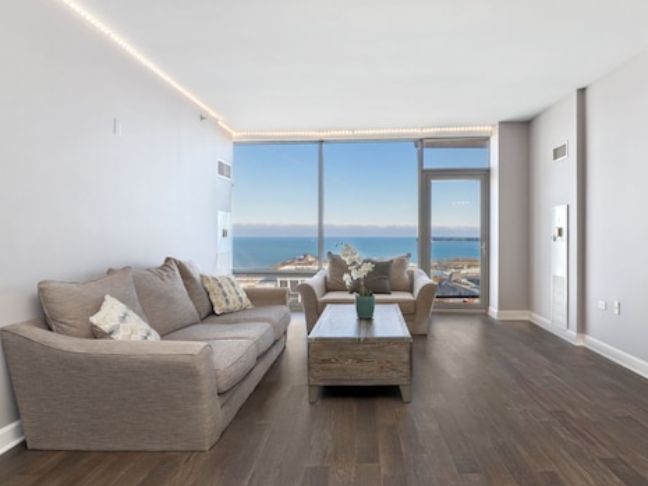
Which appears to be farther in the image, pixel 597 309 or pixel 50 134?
pixel 597 309

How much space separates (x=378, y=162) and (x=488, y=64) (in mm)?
3557

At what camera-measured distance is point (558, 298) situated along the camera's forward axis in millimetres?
4784

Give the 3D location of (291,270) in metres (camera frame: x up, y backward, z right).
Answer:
(-0.45, -6.95, -0.48)

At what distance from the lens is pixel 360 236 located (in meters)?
7.09

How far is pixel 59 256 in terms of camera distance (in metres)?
2.97

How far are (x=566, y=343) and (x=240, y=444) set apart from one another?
3.66 metres

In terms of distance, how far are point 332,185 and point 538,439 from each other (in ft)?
16.3

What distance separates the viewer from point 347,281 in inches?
149

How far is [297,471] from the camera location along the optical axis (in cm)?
216

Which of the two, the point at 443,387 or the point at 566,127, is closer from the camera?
the point at 443,387

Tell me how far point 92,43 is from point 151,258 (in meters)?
1.82

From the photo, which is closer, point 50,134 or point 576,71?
point 50,134

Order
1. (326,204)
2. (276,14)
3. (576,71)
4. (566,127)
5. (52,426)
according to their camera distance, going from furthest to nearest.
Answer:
(326,204) → (566,127) → (576,71) → (276,14) → (52,426)

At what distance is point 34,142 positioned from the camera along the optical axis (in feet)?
9.07

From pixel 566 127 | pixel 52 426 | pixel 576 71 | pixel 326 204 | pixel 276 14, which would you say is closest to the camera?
pixel 52 426

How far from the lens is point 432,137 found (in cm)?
624

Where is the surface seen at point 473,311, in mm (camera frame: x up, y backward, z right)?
(-1030, -6230, 2262)

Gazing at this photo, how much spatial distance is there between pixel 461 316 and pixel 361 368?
3.39 meters

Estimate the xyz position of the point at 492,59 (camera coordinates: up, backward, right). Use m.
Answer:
(1.64, -3.63, 1.51)

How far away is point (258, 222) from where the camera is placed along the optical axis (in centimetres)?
759

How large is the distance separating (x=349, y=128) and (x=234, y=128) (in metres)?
1.67

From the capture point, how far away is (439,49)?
348 cm
